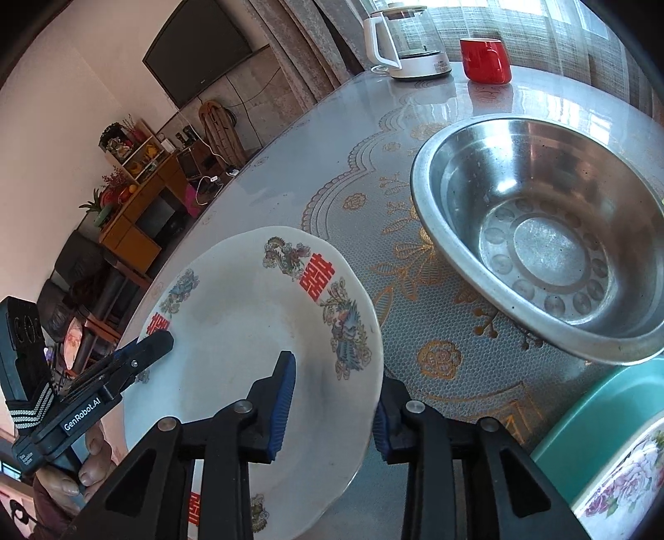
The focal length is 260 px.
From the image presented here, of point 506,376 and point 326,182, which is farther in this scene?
point 326,182

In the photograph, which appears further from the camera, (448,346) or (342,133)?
(342,133)

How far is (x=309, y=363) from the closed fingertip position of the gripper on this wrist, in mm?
10

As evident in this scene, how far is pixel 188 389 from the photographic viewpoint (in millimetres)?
160

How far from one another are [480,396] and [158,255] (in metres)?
2.896

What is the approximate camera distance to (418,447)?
6.0 cm

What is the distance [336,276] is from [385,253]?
0.057m

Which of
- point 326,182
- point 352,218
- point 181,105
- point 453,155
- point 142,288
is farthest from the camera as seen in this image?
point 142,288

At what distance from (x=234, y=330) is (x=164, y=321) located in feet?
0.225

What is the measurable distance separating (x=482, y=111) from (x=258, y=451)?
0.378 meters

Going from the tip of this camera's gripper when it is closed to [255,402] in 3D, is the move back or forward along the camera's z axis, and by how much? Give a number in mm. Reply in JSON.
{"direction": "back", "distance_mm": 46}

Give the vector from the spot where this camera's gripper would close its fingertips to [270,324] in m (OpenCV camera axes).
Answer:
(-0.036, -0.015, 0.027)

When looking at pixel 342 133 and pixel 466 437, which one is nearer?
pixel 466 437

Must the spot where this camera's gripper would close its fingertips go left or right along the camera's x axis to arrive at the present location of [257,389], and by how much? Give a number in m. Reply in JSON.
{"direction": "left", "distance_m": 0.028}

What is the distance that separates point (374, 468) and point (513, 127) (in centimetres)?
21.9

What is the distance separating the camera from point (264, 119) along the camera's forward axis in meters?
1.252

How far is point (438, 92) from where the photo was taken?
284 mm

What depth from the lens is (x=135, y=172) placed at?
1912 mm

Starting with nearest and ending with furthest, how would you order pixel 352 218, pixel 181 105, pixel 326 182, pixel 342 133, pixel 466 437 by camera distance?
pixel 466 437 < pixel 352 218 < pixel 326 182 < pixel 342 133 < pixel 181 105

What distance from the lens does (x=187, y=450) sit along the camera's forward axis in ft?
0.201

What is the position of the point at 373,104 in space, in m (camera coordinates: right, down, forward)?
(0.076, -0.302, 0.329)

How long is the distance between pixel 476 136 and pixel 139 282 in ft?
8.866

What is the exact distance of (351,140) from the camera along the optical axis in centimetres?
27.4

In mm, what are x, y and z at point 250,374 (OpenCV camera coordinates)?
(-46, 52, 146)

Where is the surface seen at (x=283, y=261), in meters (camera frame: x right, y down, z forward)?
(-0.026, -0.018, 0.153)

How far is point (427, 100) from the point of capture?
27.7 cm

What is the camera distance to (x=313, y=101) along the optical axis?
36.84 inches
